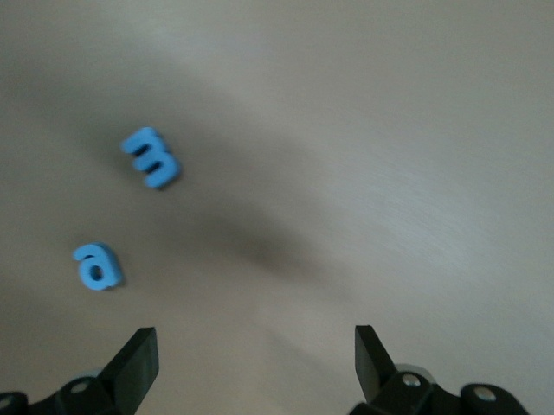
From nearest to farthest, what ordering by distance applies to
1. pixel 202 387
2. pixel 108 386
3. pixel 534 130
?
pixel 108 386, pixel 534 130, pixel 202 387

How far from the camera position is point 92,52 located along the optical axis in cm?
22.2

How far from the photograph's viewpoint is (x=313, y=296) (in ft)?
0.762

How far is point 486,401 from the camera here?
0.092m

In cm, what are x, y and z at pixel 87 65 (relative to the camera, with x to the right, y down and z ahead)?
(-12.8, -9.7, 22.3)

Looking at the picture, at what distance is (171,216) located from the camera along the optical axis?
0.231m

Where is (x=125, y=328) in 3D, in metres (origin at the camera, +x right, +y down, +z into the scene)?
(-0.111, 0.087, 0.241)

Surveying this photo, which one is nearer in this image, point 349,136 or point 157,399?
point 349,136

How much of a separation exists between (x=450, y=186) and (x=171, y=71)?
0.200m

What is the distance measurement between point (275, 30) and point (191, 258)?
0.533 feet

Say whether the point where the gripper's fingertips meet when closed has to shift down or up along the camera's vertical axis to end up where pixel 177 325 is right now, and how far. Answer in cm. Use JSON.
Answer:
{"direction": "down", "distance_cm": 2.4}

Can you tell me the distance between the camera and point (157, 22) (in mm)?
218

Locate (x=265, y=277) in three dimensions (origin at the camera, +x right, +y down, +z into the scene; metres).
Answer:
(-0.009, 0.047, 0.232)

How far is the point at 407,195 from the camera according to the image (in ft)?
0.729

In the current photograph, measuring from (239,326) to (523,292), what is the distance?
0.644ft

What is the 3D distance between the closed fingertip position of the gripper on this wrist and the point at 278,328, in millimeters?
77

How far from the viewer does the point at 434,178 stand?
22.0cm

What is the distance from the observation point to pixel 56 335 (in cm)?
24.4

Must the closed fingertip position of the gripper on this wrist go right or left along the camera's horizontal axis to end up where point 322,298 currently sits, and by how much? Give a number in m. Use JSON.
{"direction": "right", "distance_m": 0.041}

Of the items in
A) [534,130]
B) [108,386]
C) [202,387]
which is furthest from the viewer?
[202,387]

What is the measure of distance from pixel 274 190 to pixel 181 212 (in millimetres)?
66

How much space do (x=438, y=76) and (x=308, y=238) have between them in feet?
0.441

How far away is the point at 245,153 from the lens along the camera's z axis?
224 millimetres

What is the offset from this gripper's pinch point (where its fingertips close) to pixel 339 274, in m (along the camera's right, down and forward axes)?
(0.052, -0.015, 0.066)

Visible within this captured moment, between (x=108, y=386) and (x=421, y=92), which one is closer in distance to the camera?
(x=108, y=386)

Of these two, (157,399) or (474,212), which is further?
(157,399)

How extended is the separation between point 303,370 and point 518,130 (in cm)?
21.7
